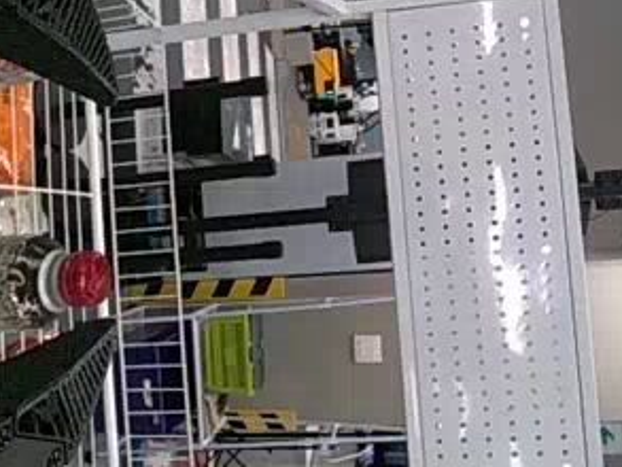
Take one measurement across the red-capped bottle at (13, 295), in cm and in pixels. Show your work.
True span ≈ 6.0 cm
Opposite edges: (11, 239), (15, 330)
Span in the image = √((15 − 11)² + (330 − 239)²) = 91 px
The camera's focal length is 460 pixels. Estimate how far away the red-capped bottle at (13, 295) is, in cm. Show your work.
Depth = focal length × true span ÷ span in the image = 460 × 6.0 ÷ 91 = 30.3 cm
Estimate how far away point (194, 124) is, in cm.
217.0
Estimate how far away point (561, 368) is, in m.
0.468
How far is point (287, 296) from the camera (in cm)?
221.9
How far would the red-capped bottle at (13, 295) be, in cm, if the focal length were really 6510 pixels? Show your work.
Depth = focal length × true span ÷ span in the image = 6510 × 6.0 ÷ 91 = 429.2 cm
